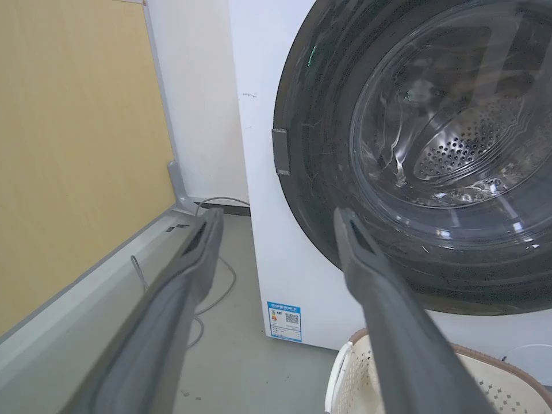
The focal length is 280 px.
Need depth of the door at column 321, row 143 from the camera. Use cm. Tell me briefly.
I'd say 36.3cm.
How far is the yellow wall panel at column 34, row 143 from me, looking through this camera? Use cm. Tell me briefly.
Approximately 61.7cm.
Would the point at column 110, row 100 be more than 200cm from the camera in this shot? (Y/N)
N.
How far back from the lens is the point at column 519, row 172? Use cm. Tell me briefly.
36.3cm from the camera.
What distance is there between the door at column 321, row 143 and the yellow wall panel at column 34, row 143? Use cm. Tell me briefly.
My estimate is 64.8cm.
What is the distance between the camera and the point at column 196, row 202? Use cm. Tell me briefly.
That's 118.0cm.
